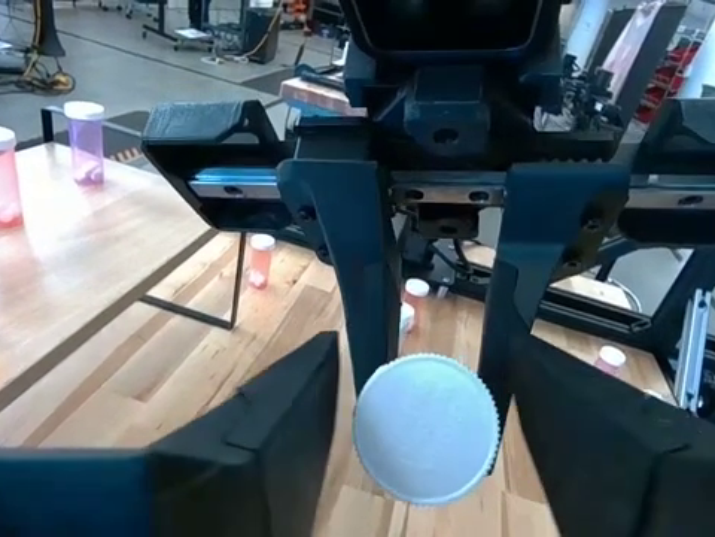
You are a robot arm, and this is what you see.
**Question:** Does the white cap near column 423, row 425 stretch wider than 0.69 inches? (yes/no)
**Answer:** Yes

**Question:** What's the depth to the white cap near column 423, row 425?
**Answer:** 3.5 inches

